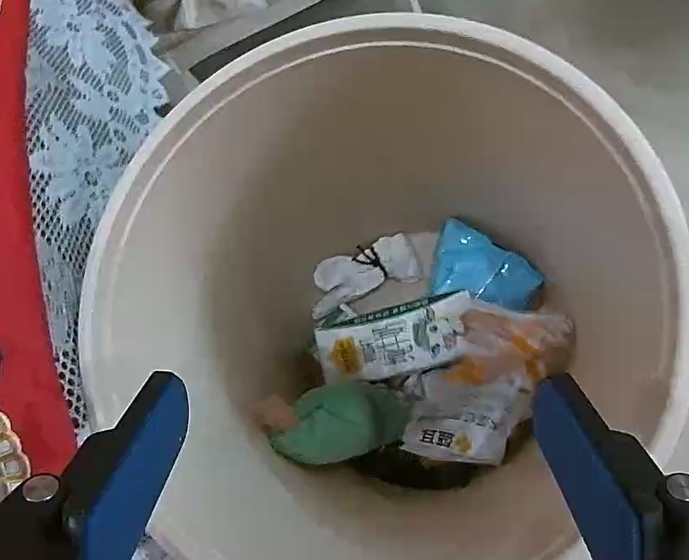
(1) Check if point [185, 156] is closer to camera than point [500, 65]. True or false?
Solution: false
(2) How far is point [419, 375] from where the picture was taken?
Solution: 37.2 centimetres
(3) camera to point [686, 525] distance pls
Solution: 6.2 centimetres
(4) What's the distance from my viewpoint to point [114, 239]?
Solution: 23.6 centimetres
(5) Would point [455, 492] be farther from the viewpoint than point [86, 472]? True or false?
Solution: true
